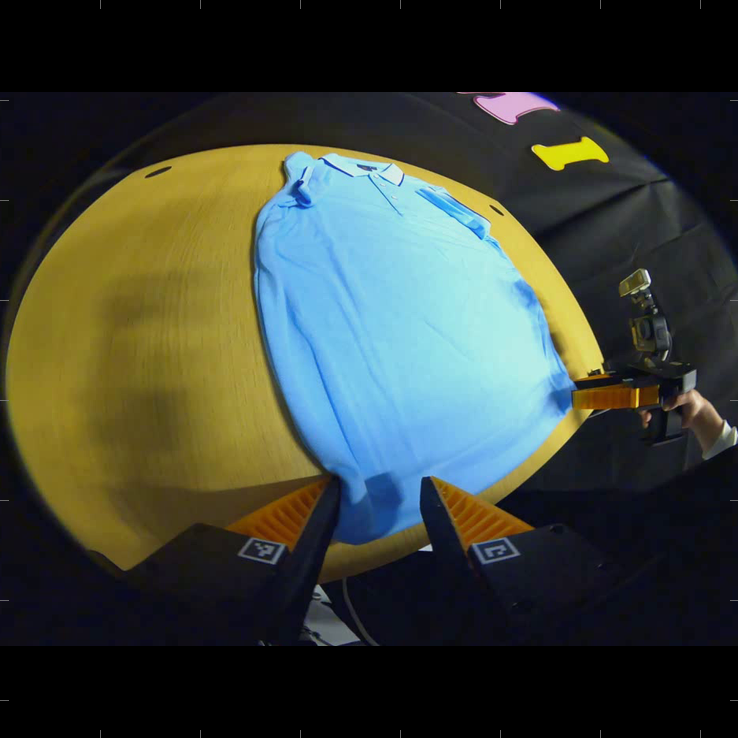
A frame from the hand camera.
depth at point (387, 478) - 0.159m
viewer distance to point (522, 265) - 0.416m
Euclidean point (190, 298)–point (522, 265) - 0.553m
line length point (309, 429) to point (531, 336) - 0.317m
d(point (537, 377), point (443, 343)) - 0.161m
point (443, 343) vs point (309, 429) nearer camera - point (309, 429)
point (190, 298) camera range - 0.142m
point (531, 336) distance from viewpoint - 0.301m
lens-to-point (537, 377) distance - 0.275m
